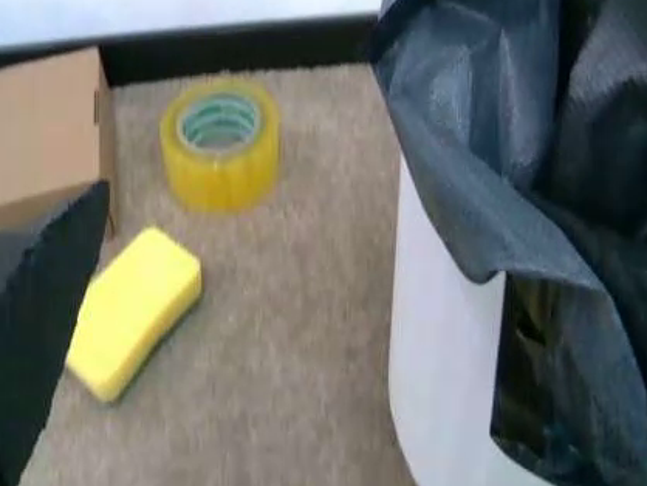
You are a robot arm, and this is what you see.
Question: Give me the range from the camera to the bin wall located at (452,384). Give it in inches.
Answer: Around 10.3 in.

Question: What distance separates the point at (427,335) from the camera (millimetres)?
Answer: Around 268 mm.

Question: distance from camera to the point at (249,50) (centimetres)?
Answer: Around 59.6 cm.

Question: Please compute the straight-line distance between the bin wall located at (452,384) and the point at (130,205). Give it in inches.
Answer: Around 13.6 in.

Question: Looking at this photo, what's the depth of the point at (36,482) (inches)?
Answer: Around 13.0 in.

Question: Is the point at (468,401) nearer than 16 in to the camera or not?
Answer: Yes.

